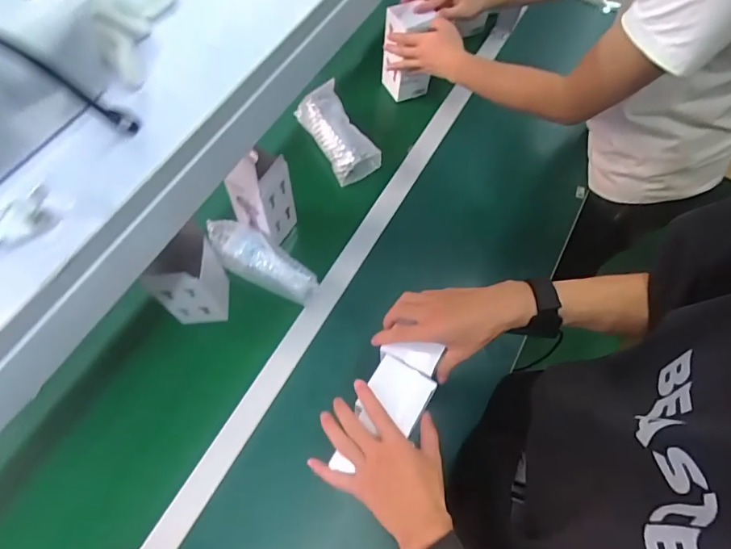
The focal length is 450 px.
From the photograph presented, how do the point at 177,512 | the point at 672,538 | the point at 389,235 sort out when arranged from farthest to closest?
the point at 389,235 → the point at 177,512 → the point at 672,538

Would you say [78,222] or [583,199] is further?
[583,199]

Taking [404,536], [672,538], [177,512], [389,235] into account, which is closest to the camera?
[672,538]

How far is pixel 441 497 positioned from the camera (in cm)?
43.9

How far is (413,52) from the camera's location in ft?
2.73

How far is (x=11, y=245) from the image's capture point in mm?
245

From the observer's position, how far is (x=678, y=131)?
0.69m

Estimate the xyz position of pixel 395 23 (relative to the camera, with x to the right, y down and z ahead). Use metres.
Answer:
(0.055, -0.455, 0.815)

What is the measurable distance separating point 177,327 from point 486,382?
54.0cm

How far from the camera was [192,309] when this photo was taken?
2.189 feet

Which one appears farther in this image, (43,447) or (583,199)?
(583,199)

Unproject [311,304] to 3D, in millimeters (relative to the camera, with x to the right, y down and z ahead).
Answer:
(-86, 49, 725)

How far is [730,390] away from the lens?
0.25m

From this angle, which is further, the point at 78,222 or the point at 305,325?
the point at 305,325

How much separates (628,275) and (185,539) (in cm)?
63.9

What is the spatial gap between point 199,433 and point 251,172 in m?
0.47

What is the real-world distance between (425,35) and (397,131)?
269 millimetres

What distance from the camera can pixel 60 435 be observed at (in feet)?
2.16

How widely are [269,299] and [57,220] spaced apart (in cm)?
53.6

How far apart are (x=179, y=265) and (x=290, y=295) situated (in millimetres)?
185

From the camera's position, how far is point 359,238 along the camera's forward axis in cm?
82.0

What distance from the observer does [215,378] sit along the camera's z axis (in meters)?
0.79

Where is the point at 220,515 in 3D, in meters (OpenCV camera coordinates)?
(-0.203, 0.337, 0.630)
